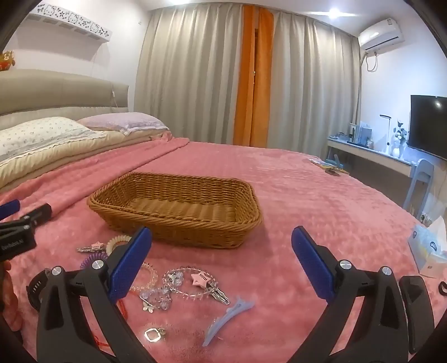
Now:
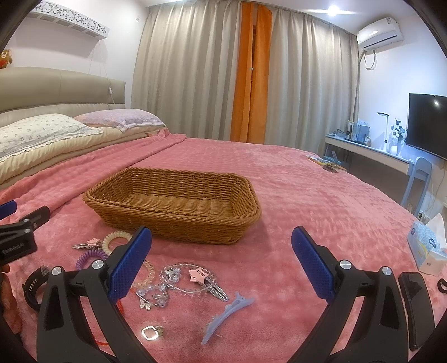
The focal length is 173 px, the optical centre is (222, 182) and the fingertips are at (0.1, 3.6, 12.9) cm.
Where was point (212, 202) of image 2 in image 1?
[215, 207]
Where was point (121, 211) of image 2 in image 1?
[124, 216]
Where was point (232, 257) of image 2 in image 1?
[234, 261]
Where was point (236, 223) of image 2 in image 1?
[238, 228]
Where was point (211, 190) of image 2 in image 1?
[214, 195]
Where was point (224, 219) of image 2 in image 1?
[226, 224]
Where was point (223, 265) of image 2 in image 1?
[225, 269]
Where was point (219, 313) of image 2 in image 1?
[220, 316]
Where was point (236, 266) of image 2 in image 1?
[237, 270]
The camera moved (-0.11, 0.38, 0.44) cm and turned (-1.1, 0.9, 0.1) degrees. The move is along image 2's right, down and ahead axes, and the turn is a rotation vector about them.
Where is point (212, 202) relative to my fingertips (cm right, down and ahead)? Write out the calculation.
Match in image 1: (215, 207)
Lens distortion: small
With the camera's turn undone = (215, 207) rotated by (1.1, -0.9, -0.1) degrees = (212, 204)
Shift in y = 204 − 202 = 2 px, too small to triangulate
Depth ≈ 35.5 cm
Right of the camera = (x − centre x) × depth / focal length = (212 − 222) × 35.5 / 173 = -2.1 cm
Down from the camera = (y − centre y) × depth / focal length = (202 − 182) × 35.5 / 173 = 4.1 cm
From the fingertips = (right, down, depth) − fingertips = (-2.1, 4.1, 35.5) − (0.1, 3.6, 12.9) = (-2.2, 0.5, 22.6) cm
Would closing now pinch that exact spot? no
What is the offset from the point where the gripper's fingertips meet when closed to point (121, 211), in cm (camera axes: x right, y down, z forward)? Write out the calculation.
Match in image 1: (124, 216)
Lens distortion: too large to triangulate
Depth ≈ 20.2 cm
Right of the camera ≈ -13.8 cm
Down from the camera ≈ 4.0 cm
From the fingertips = (right, down, depth) − fingertips = (-13.8, 4.0, 20.2) − (0.1, 3.6, 12.9) = (-13.9, 0.4, 7.3) cm
Would closing now pinch that exact spot? no
